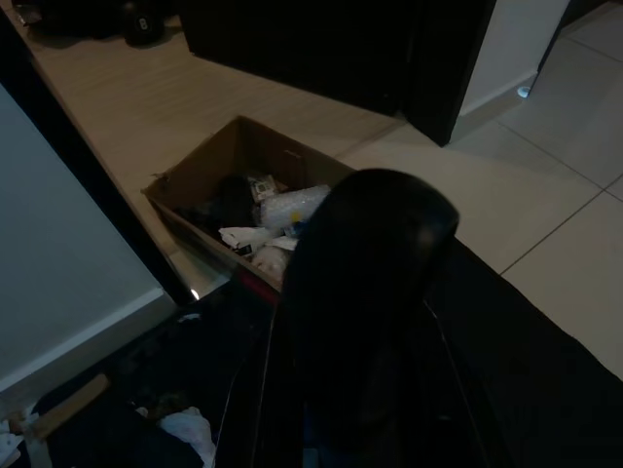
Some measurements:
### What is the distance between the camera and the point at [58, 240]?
The point at [58, 240] lies at roughly 0.556 m from the camera.

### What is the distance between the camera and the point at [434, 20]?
The point at [434, 20] lies at roughly 0.892 m from the camera.

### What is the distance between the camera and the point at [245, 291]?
The point at [245, 291] lies at roughly 0.829 m from the camera.

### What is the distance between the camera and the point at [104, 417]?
The point at [104, 417] lies at roughly 0.705 m from the camera.

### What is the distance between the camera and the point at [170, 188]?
The point at [170, 188] lies at roughly 0.832 m from the camera.

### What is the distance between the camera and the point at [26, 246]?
The point at [26, 246] lies at roughly 0.532 m from the camera.

